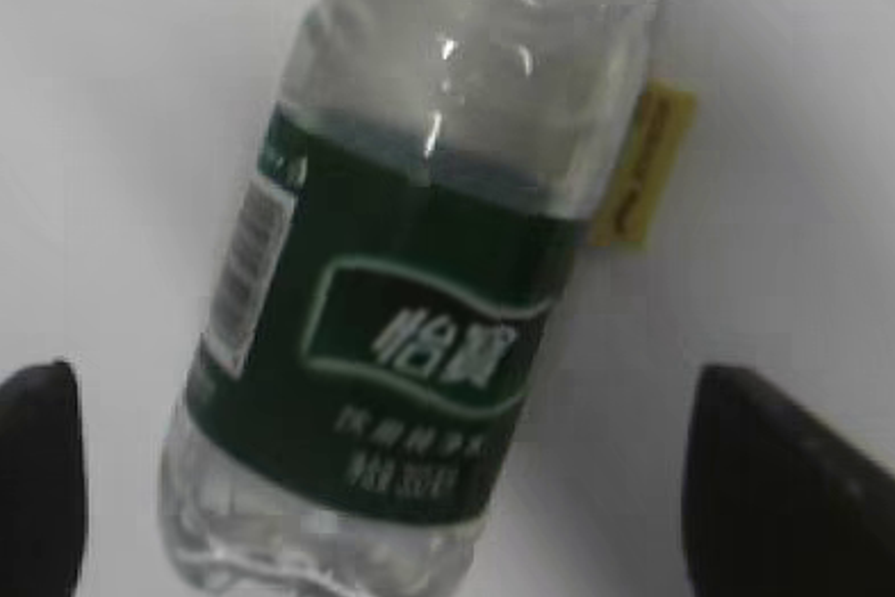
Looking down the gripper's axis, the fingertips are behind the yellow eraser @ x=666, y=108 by 10 centimeters.
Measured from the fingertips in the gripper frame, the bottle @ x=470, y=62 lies 1 centimeter to the right, 3 centimeters up and 7 centimeters forward.
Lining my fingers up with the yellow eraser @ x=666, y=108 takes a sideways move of 6 centimeters to the right.
